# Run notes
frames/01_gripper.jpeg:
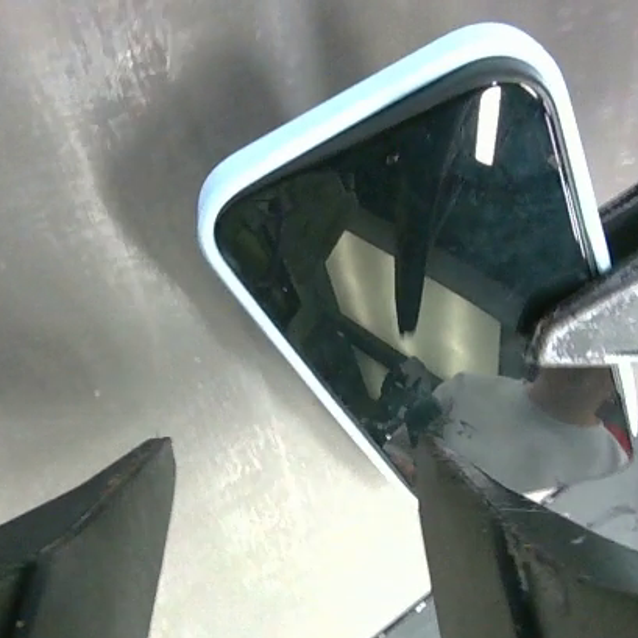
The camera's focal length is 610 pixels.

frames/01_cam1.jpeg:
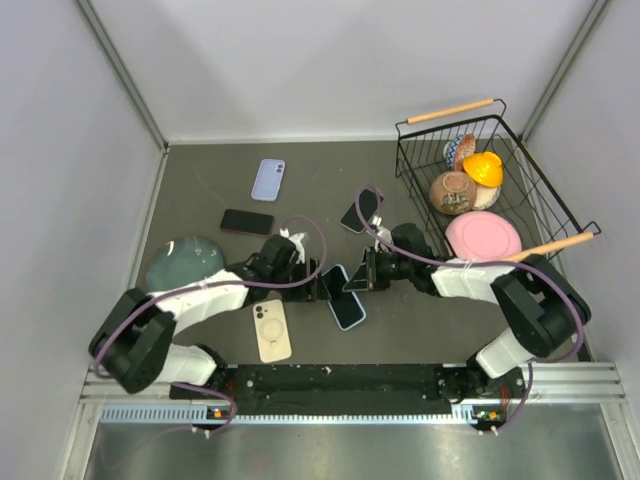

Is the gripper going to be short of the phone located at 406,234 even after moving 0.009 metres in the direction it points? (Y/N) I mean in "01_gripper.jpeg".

Y.

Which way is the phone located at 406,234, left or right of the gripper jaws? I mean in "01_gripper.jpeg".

right

